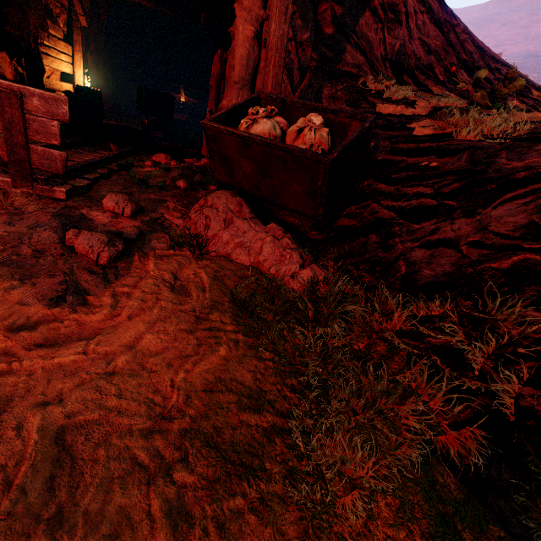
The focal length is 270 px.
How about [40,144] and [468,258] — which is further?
[40,144]

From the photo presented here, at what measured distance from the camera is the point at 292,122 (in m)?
3.26

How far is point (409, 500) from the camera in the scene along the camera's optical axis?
1295 mm

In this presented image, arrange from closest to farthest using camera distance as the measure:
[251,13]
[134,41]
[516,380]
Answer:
1. [516,380]
2. [251,13]
3. [134,41]

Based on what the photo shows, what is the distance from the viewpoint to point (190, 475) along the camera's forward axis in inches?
47.8

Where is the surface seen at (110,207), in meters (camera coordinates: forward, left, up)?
(2.78, 1.65, 0.65)

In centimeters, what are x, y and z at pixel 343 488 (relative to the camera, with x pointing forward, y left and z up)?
(129, -35, -104)

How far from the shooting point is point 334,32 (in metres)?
5.14

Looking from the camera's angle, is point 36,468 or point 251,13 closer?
point 36,468

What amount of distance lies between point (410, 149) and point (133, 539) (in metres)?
4.14

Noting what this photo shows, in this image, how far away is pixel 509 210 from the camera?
7.18ft

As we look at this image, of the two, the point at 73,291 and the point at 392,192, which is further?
the point at 392,192

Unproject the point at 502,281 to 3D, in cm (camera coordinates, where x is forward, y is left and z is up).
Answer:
(187, -161, -8)

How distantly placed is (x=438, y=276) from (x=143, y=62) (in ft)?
66.4

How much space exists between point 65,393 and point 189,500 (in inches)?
33.0

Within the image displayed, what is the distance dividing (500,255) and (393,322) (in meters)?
0.92

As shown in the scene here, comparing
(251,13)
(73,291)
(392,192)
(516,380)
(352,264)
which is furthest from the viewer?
(251,13)

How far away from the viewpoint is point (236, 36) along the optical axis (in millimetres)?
4398

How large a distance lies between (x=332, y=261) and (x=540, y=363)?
1.67 metres

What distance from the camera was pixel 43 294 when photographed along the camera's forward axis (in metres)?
1.90

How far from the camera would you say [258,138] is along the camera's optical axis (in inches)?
98.2

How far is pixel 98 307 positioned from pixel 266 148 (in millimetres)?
1936

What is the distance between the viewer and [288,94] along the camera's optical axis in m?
4.66
